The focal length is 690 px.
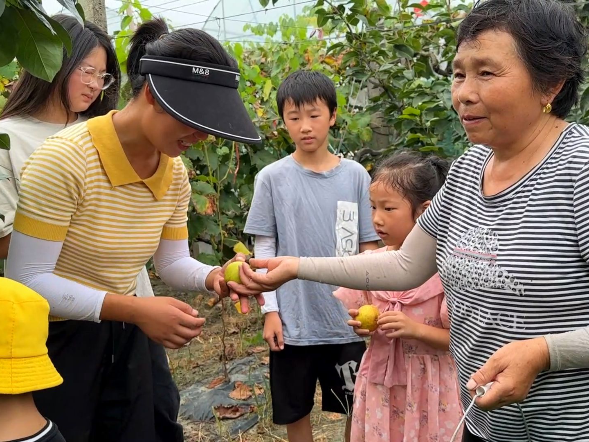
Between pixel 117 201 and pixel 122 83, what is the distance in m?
1.01

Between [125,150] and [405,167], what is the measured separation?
0.96m

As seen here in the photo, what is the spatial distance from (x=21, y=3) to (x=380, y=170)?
4.43 feet

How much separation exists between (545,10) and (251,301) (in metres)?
3.78

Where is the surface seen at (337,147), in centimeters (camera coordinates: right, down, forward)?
(27, -46, 433)

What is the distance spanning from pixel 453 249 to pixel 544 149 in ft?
0.93

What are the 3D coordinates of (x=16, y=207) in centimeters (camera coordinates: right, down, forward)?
(-72, -3, 177)

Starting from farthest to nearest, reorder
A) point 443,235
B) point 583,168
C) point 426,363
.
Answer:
1. point 426,363
2. point 443,235
3. point 583,168

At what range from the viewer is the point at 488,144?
4.86 ft

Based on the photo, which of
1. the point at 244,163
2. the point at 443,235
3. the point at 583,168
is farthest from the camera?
the point at 244,163

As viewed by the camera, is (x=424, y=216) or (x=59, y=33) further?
(x=424, y=216)

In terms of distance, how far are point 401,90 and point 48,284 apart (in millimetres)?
3069

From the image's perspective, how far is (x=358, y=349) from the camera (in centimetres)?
273

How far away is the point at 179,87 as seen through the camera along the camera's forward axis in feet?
5.54

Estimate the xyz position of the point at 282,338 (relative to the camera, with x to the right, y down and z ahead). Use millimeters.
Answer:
(-45, 456, 2672)

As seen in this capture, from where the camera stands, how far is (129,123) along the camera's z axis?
1830 mm

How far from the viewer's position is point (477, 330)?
1462 millimetres

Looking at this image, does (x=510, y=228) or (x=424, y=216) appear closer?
(x=510, y=228)

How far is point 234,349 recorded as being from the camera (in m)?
4.34

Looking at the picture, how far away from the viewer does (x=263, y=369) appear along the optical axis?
3.96 meters

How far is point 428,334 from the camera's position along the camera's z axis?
211cm

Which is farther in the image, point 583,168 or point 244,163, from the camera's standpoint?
point 244,163

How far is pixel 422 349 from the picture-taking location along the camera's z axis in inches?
86.4
